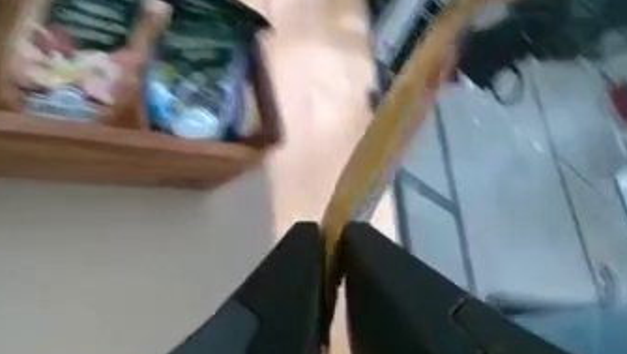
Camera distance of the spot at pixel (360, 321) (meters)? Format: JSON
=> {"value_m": 0.093}
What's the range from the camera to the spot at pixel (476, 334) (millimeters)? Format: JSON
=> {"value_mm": 67}
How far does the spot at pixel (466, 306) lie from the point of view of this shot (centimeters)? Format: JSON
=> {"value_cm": 7.4}
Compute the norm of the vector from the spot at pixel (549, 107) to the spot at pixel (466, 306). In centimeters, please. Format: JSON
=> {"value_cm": 450.2}
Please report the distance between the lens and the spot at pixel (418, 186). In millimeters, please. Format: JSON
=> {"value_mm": 2531}
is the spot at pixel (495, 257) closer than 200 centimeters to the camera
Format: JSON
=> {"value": false}
